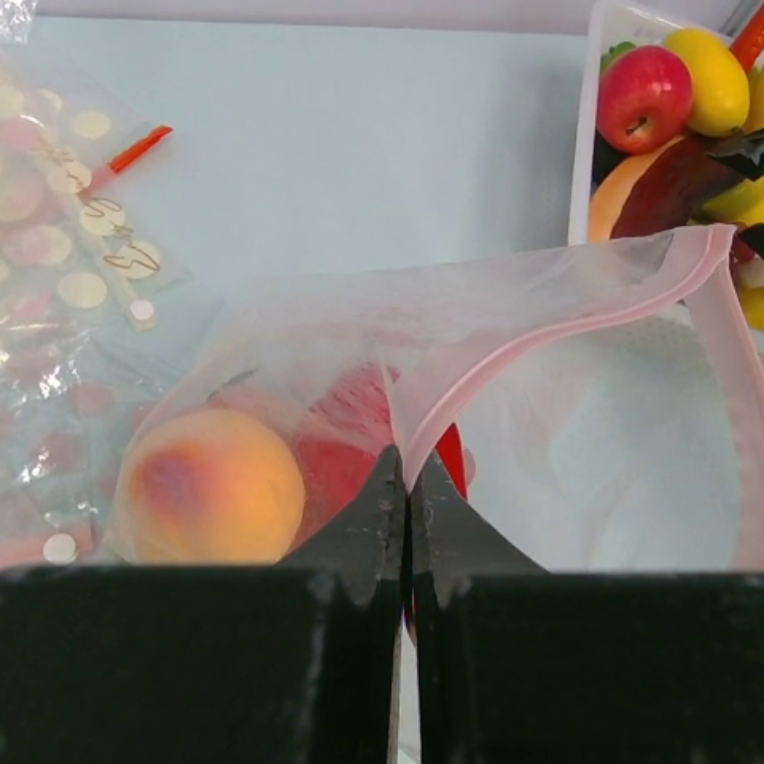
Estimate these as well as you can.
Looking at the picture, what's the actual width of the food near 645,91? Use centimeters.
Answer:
7.5 centimeters.
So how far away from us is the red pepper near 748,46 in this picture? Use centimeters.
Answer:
55.6 centimeters.
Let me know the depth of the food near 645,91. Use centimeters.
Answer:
48.8 centimeters.
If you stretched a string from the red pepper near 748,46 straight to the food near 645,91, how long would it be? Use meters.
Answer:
0.155 meters.
